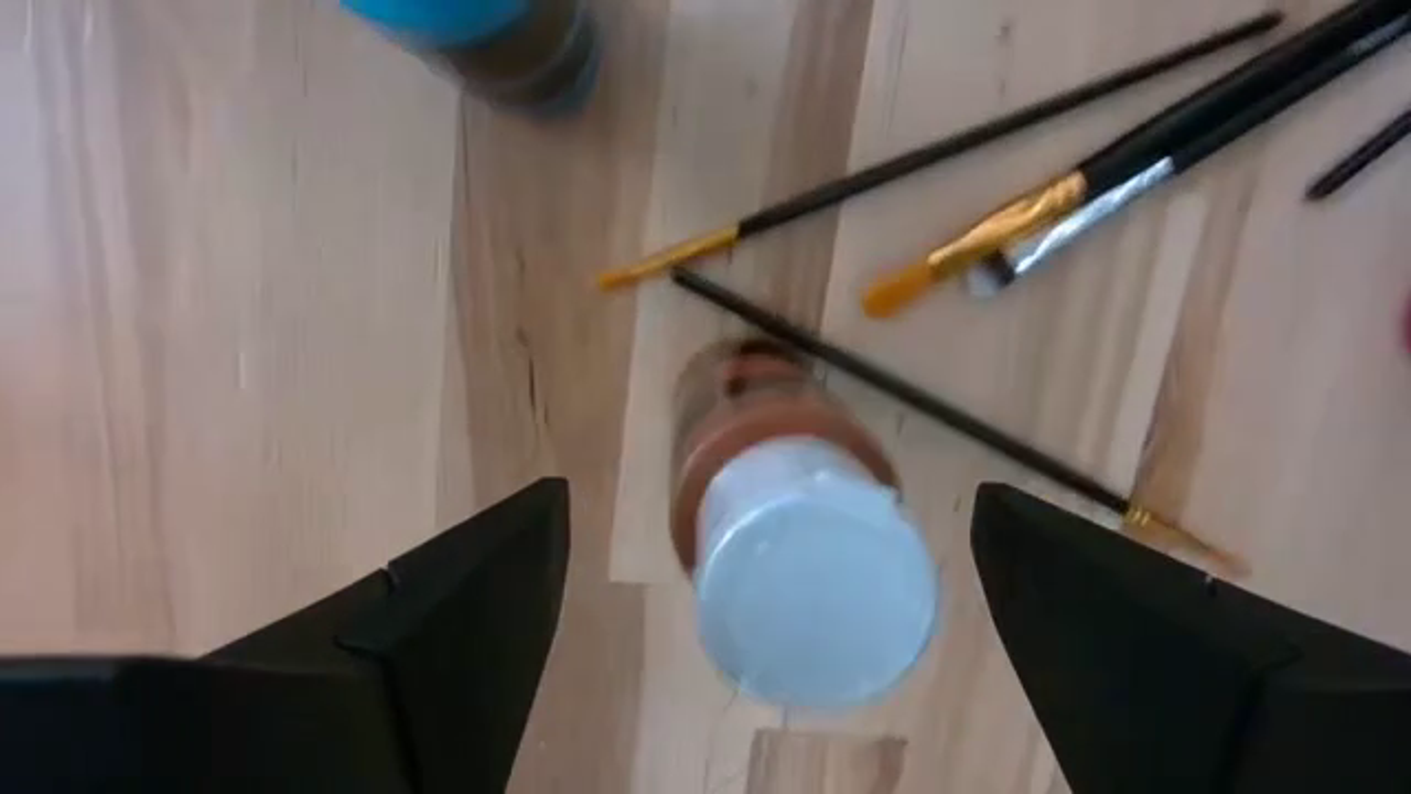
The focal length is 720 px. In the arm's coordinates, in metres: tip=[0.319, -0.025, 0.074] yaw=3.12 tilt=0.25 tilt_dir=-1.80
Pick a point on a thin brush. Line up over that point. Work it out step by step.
Thin brush: pixel (931, 406)
Spot straight below the gripper: (776, 527)
Error right in the image ≈ 0.047 m
Error up in the image ≈ 0.011 m
Image right, in the arm's axes = (cos(yaw), sin(yaw)) = (cos(3.12), sin(3.12)) = (-1.000, 0.022)
Image up, in the arm's axes = (-sin(yaw), cos(yaw)) = (-0.022, -1.000)
Move = error right × image right + error up × image up = 0.047 × (-1.000, 0.022) + 0.011 × (-0.022, -1.000) = (-0.047, -0.010) m
Target = tip + move = (0.319, -0.025) + (-0.047, -0.010) = (0.272, -0.035) m
Length of the move = √((-0.047)² + (-0.010)²) = 0.048 m
Lined up before moving (within 0.02 m)? 0.048 ≥ 0.02, so no
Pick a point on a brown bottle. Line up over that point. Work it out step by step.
Brown bottle: pixel (792, 530)
Spot straight below the gripper: (776, 527)
Error right in the image ≈ -0.003 m
Error up in the image ≈ 0.008 m
Image right, in the arm's axes = (cos(yaw), sin(yaw)) = (cos(3.12), sin(3.12)) = (-1.000, 0.022)
Image up, in the arm's axes = (-sin(yaw), cos(yaw)) = (-0.022, -1.000)
Move = error right × image right + error up × image up = -0.003 × (-1.000, 0.022) + 0.008 × (-0.022, -1.000) = (0.003, -0.008) m
Target = tip + move = (0.319, -0.025) + (0.003, -0.008) = (0.322, -0.033) m
Length of the move = √(0.003² + (-0.008)²) = 0.009 m
Lined up before moving (within 0.02 m)? 0.009 < 0.02, so yes
